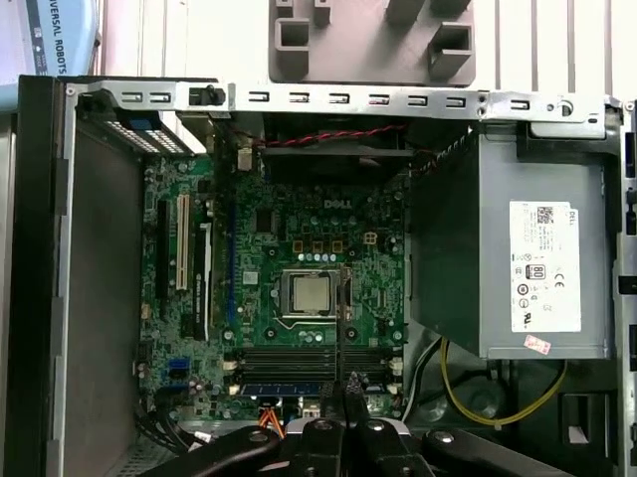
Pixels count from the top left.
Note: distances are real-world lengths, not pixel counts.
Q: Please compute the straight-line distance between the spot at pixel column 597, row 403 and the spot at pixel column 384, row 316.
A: Just about 17.6 cm.
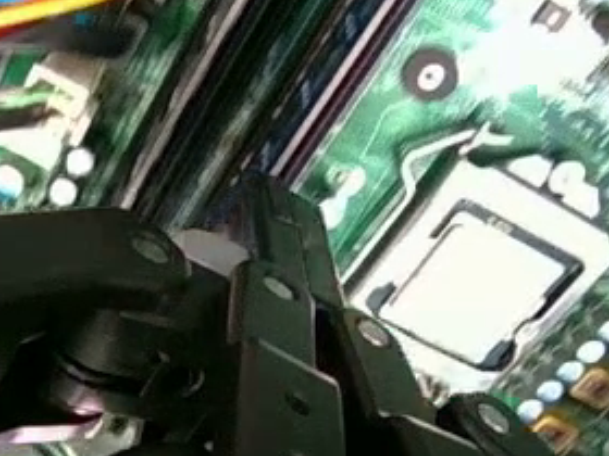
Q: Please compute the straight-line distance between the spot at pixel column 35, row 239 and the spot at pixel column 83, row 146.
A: Just about 8.6 cm.
